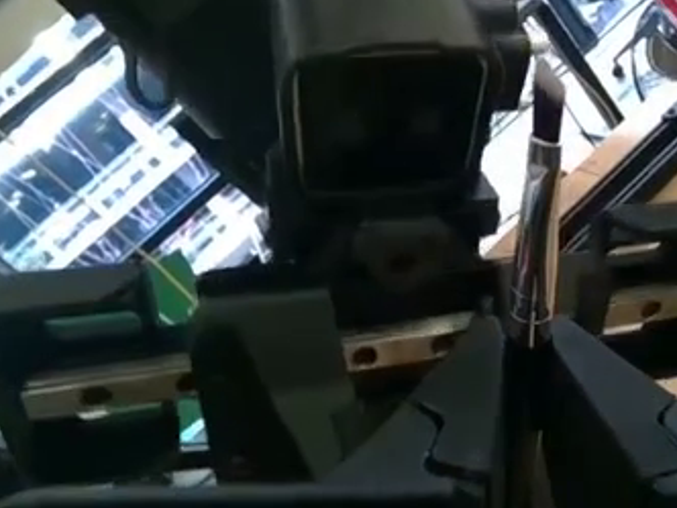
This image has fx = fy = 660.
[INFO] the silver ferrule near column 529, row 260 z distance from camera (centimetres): 9
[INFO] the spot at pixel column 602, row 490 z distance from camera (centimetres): 7
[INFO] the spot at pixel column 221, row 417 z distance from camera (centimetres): 14
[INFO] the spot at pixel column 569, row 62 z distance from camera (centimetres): 249
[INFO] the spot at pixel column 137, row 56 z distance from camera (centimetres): 21
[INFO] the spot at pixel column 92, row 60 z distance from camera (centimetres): 314
